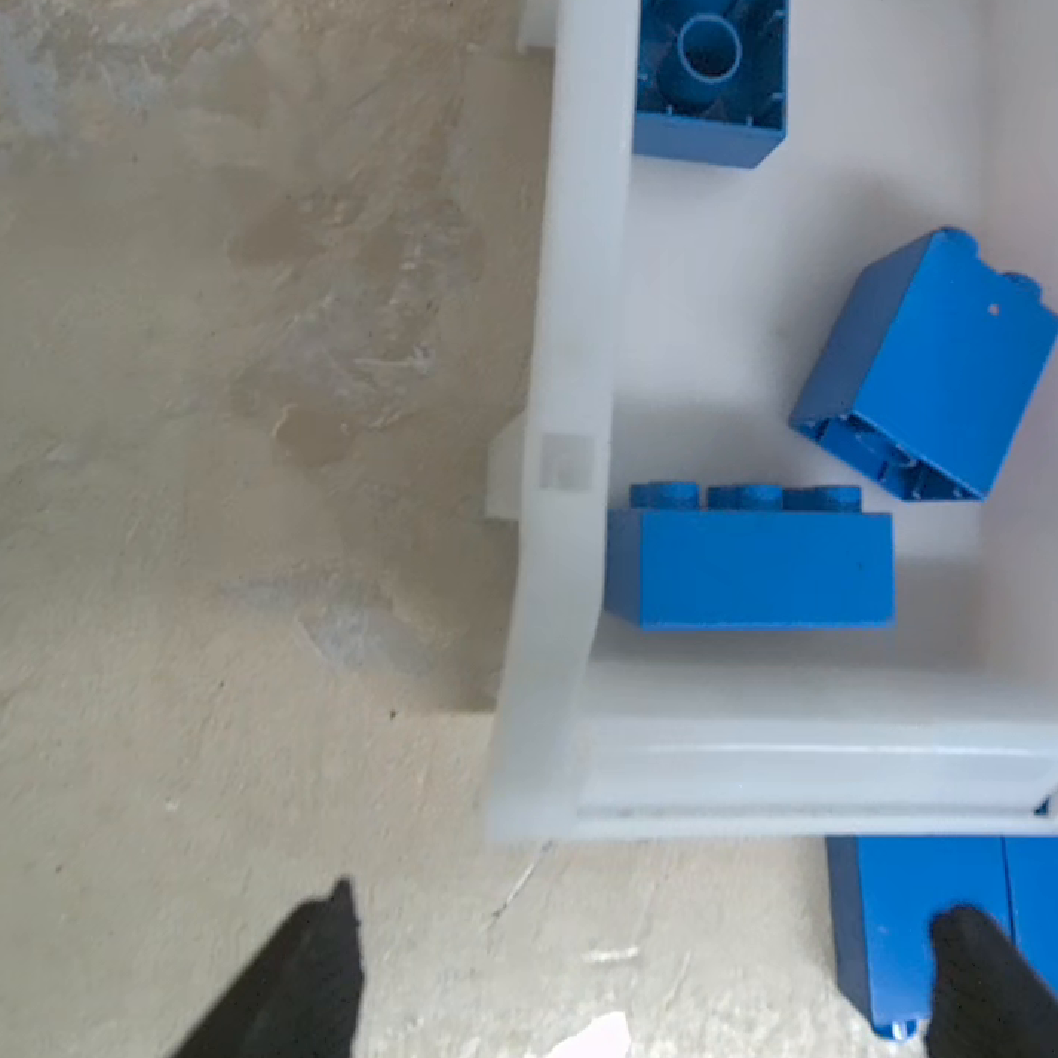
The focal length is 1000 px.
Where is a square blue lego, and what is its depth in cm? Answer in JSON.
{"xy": [928, 373], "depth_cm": 18.7}
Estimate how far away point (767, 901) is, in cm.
20.4
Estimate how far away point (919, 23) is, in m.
0.228
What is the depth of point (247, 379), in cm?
19.2
